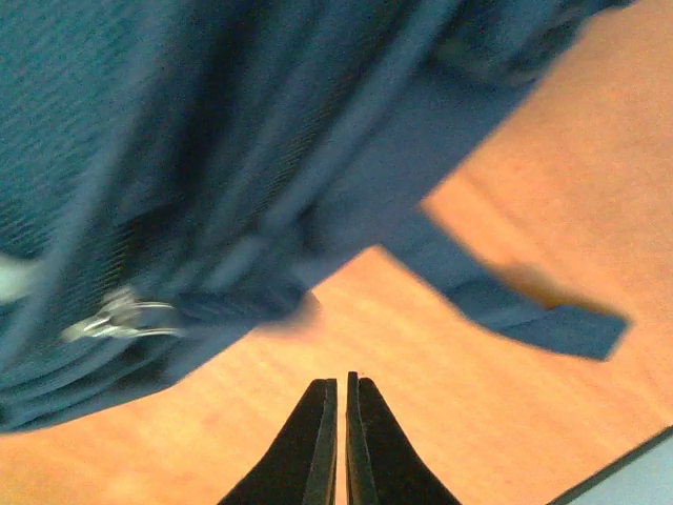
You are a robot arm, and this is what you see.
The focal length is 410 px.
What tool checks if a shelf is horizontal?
A spirit level

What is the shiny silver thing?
It is a metal zipper pull.

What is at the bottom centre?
It is a pair of dark, pointed gripper jaws.

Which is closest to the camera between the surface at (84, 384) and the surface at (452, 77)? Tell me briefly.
Should be the surface at (452, 77).

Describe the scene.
A dark blue fabric item, possibly a bag, lies on an orange-brown surface with a flat band of blue fabric sticking out to the right. A metal zipper pull is visible on the left. Two dark gripper tips point up from the bottom edge.

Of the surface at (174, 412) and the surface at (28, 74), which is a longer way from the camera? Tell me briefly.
That's the surface at (174, 412).

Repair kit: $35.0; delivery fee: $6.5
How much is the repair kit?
$35.0

